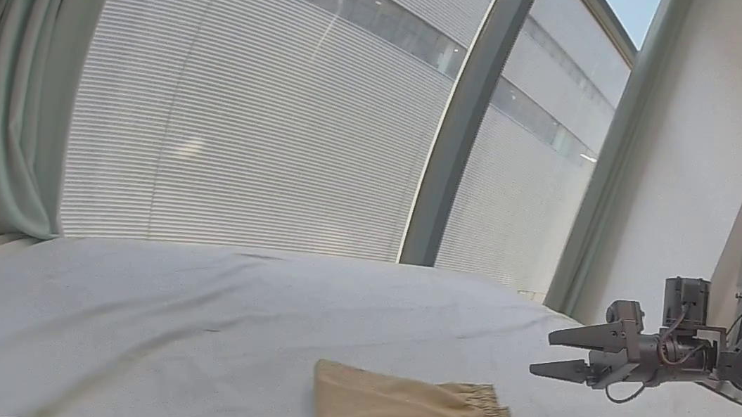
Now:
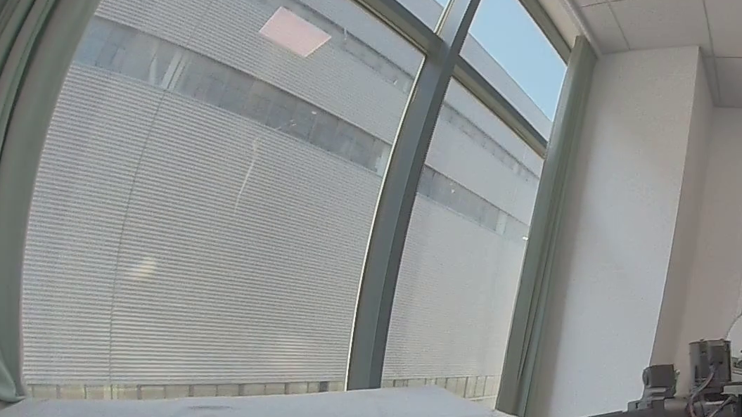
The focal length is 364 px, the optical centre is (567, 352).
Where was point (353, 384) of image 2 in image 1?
[406, 261]
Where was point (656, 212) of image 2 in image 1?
[741, 143]
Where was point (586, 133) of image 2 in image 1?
[680, 50]
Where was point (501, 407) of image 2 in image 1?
[551, 309]
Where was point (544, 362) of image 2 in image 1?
[597, 275]
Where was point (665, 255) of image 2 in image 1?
out of view
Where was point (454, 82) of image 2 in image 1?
out of view
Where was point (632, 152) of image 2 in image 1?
[726, 78]
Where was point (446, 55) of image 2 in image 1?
out of view
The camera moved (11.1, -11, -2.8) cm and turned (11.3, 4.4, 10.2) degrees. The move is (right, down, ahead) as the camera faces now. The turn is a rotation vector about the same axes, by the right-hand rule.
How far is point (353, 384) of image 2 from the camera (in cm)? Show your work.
Match in image 1: (406, 261)
Lens distortion: too large to triangulate
Depth ≈ 148.5 cm
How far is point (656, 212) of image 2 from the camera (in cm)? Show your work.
Match in image 1: (741, 143)
Lens distortion: too large to triangulate
Depth ≈ 212.0 cm
